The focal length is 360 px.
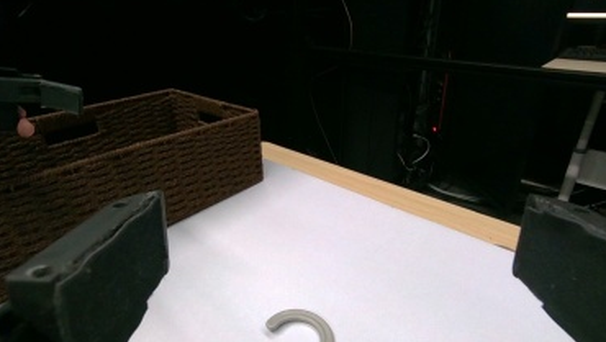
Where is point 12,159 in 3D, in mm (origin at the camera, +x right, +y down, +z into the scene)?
(-446, -18, 544)

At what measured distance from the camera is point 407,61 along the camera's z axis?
1201mm

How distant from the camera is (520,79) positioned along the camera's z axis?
38.26 inches

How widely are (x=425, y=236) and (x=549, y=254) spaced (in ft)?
1.281

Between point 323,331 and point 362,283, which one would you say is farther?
point 362,283

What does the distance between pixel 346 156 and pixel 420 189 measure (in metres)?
0.506

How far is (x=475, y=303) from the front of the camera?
13.71 inches

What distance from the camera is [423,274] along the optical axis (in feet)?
1.274

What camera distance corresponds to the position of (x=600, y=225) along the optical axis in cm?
7.1

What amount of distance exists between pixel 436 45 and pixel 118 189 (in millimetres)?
1594

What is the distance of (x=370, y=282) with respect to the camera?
1.251 feet

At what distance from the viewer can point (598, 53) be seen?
1.261 metres

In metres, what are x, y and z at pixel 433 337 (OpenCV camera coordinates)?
(0.117, 0.150, 0.316)

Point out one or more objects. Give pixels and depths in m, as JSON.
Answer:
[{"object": "basket", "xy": [123, 161], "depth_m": 0.414}]

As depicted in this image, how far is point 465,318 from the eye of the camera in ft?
1.092

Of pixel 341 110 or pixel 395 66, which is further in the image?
pixel 341 110

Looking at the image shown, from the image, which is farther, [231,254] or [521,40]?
[521,40]

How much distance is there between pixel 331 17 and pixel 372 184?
3.788 ft
